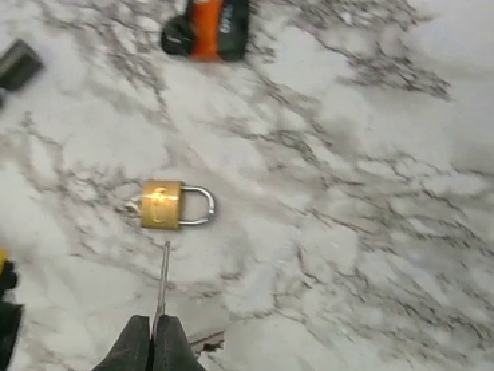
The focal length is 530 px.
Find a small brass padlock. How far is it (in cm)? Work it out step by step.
Position in the image: (162, 200)
Opposite edges: (139, 205), (214, 205)
Span in pixels = 214 - 139 = 75 px
Actual span ≈ 5.6 cm
Depth = focal length · actual span / span in pixels = 530 · 5.6 / 75 = 39.6 cm
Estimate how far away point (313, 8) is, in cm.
37.2
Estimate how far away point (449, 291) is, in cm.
31.8
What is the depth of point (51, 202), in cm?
45.1
